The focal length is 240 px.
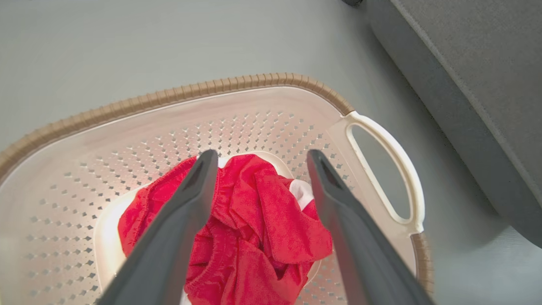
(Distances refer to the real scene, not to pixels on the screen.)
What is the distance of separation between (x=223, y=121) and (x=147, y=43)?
25.4 cm

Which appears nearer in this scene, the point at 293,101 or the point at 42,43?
the point at 293,101

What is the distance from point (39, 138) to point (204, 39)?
0.319 metres

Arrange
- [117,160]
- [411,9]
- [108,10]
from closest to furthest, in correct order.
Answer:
[117,160], [411,9], [108,10]

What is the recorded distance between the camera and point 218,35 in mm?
416

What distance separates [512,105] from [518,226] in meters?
0.183

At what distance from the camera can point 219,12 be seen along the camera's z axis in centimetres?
43.7

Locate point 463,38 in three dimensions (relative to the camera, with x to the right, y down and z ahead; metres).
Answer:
(0.247, -0.147, 0.290)

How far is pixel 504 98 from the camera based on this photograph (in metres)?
0.276

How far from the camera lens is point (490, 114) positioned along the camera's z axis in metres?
0.296

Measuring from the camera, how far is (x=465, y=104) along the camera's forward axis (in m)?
0.319

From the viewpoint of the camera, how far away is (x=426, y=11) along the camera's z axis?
0.315 metres

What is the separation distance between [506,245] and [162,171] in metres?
0.563

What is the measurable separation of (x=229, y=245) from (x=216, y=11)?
16.26 inches

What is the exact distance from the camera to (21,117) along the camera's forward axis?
29.2cm

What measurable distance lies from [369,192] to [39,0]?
0.567 m

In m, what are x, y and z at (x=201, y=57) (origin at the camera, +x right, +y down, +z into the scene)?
(-0.116, -0.159, 0.391)

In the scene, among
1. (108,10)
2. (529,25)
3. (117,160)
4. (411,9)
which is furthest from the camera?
(108,10)

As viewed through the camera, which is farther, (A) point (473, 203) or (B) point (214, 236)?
(A) point (473, 203)

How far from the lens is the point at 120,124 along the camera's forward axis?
17.7 cm

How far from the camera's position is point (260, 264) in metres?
0.226

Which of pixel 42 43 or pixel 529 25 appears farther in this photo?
pixel 42 43

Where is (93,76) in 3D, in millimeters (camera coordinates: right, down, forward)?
(-258, -111, 335)
